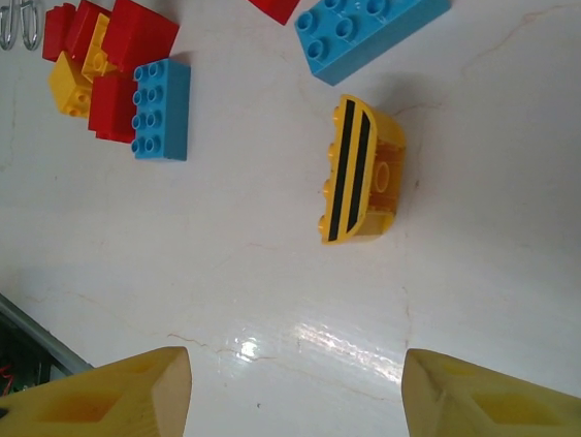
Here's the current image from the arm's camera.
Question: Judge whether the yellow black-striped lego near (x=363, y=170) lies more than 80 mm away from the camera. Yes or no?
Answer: yes

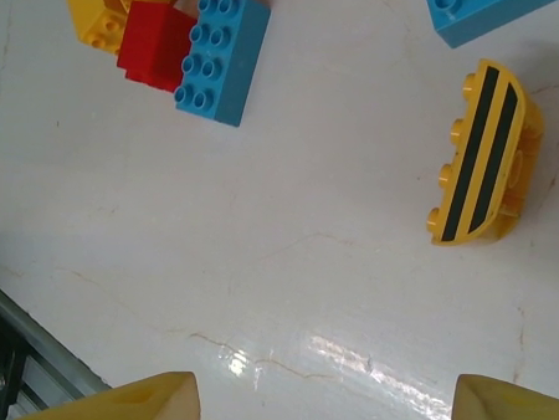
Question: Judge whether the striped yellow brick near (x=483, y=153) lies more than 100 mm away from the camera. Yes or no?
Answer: yes

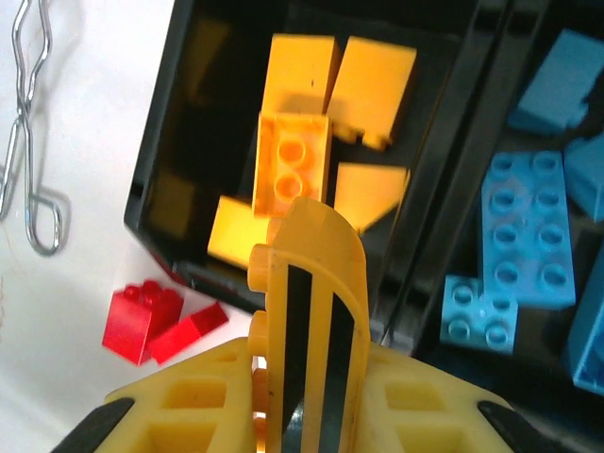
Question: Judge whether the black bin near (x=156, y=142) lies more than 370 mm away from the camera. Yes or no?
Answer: no

